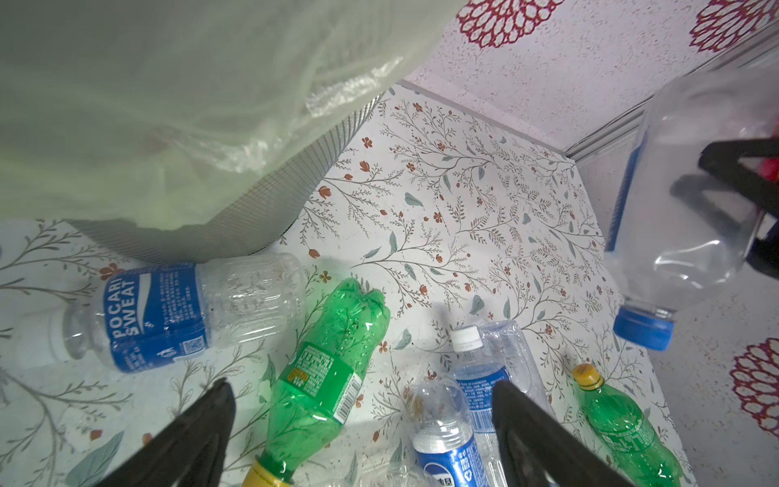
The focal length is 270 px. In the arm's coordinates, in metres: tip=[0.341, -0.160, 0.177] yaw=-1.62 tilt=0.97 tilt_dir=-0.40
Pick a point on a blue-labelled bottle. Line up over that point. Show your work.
Blue-labelled bottle: at (168, 311)
Going straight down, the gripper lands at: (296, 383)
Error right in the image ~ -0.084 m
Error up in the image ~ 0.039 m
Image right, in the arm's axes = (cos(yaw), sin(yaw)) = (cos(-1.62), sin(-1.62)) = (-0.049, -0.999)
Image up, in the arm's axes = (-sin(yaw), cos(yaw)) = (0.999, -0.049)
Move = error right * image right + error up * image up = -0.084 * (-0.049, -0.999) + 0.039 * (0.999, -0.049) = (0.043, 0.082) m
Target = tip + move = (0.341, -0.160) + (0.043, 0.082) = (0.384, -0.078) m
Distance to move = sqrt(0.043**2 + 0.082**2) = 0.093 m
Lined up to begin with (within 0.02 m)? 0.093 >= 0.02, so no
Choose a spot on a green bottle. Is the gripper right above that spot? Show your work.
Green bottle: at (333, 358)
Going straight down, the gripper lands at: (296, 383)
Error right in the image ~ 0.024 m
Error up in the image ~ 0.015 m
Image right, in the arm's axes = (cos(yaw), sin(yaw)) = (cos(-1.62), sin(-1.62)) = (-0.049, -0.999)
Image up, in the arm's axes = (-sin(yaw), cos(yaw)) = (0.999, -0.049)
Move = error right * image right + error up * image up = 0.024 * (-0.049, -0.999) + 0.015 * (0.999, -0.049) = (0.014, -0.025) m
Target = tip + move = (0.341, -0.160) + (0.014, -0.025) = (0.355, -0.185) m
Distance to move = sqrt(0.014**2 + (-0.025)**2) = 0.029 m
Lined up (within 0.02 m)? 0.029 >= 0.02, so no
